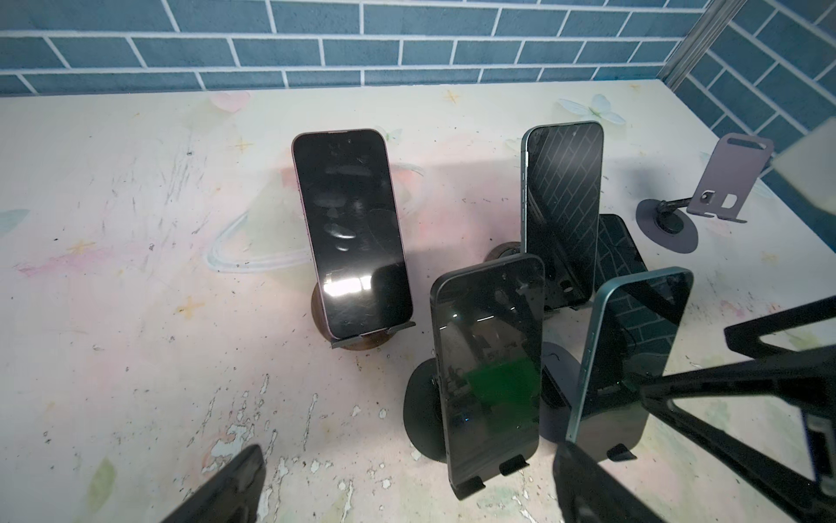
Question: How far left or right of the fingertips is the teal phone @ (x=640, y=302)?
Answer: From here, 14.3 cm right.

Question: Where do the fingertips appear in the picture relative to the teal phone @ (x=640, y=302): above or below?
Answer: In the picture, the fingertips are below the teal phone @ (x=640, y=302).

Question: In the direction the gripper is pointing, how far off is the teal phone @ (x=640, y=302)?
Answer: Still 9.1 cm.

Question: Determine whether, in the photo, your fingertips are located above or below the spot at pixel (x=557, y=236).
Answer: In the photo, the fingertips are below the spot at pixel (x=557, y=236).

